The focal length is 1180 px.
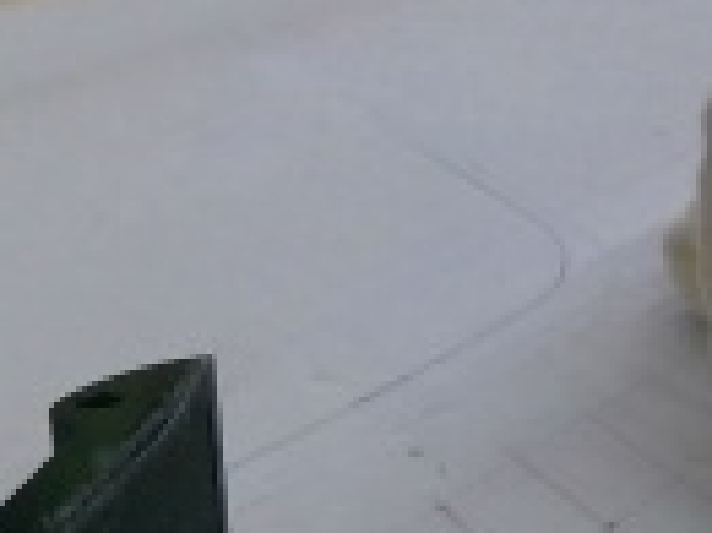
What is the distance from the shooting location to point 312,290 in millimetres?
271

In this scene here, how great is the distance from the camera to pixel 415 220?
29.6 cm

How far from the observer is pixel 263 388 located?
0.243 metres

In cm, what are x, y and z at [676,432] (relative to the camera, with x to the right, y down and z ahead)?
(6.4, 3.3, 22.7)

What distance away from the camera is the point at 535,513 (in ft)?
0.690

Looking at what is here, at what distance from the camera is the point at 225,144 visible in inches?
13.02

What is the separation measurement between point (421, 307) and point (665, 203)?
0.258 feet

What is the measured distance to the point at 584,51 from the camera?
380 millimetres

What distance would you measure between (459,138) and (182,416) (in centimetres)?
24.7

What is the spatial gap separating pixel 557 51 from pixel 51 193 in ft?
0.538

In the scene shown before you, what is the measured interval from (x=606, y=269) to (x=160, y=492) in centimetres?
20.3

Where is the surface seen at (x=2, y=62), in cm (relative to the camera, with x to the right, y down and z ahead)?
(-10.2, -5.9, 37.5)

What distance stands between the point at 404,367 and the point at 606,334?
0.045m

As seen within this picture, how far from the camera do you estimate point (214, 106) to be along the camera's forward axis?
0.349 m

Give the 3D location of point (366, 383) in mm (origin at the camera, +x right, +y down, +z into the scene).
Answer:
(3, 24, 244)

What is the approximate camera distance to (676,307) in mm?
263

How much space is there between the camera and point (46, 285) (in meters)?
0.275

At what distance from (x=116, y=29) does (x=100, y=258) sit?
0.429 ft
